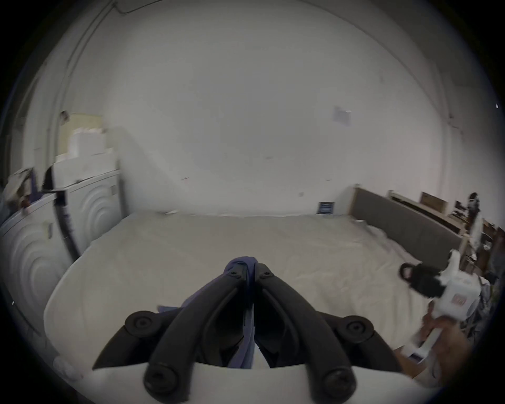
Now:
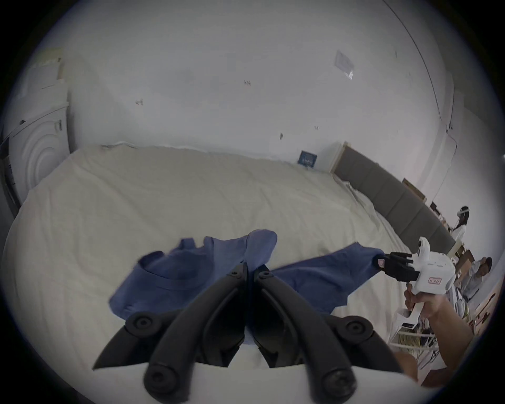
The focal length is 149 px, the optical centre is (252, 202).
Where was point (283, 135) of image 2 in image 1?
[303, 193]
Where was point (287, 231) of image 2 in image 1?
[310, 270]
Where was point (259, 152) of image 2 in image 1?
[285, 210]
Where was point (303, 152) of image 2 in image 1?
[321, 203]
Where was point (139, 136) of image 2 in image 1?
[186, 206]
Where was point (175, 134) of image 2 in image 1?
[216, 204]
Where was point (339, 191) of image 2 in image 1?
[354, 231]
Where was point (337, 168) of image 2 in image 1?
[353, 209]
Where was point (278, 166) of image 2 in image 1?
[301, 221]
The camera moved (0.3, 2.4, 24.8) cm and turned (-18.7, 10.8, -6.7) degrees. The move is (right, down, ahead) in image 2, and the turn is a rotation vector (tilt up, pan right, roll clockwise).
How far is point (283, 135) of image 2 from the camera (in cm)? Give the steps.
In image 1: (303, 193)
Lens distortion: too large to triangulate
Depth ≈ 98.6 cm
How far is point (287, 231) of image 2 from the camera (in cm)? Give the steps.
In image 1: (310, 270)
Lens distortion: too large to triangulate
Depth ≈ 45.4 cm
